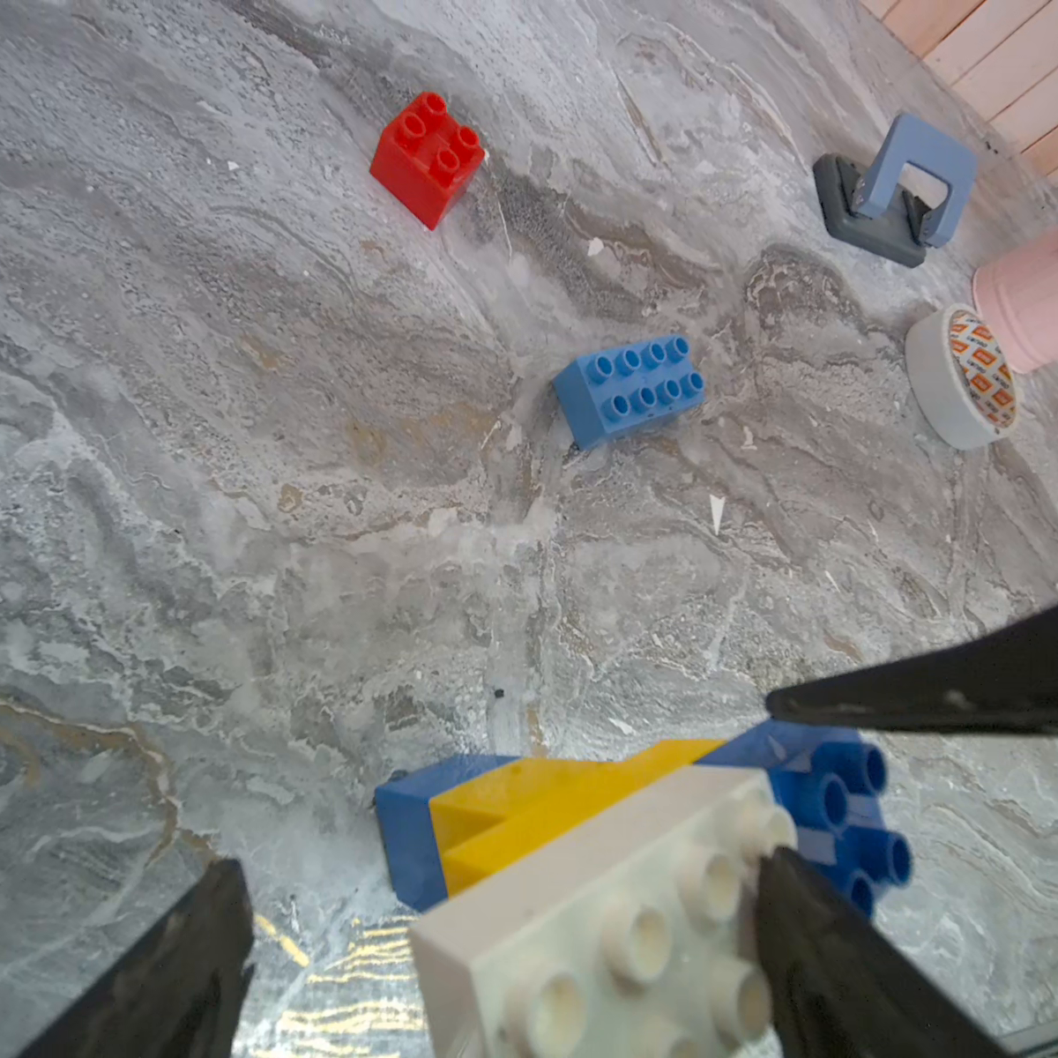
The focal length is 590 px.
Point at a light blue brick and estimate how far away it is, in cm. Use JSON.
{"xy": [630, 390], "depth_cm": 24.6}
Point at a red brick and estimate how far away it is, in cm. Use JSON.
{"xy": [426, 158], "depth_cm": 22.4}
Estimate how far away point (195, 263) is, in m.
0.19
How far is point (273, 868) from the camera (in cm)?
16.5
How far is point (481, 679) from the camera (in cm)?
20.6
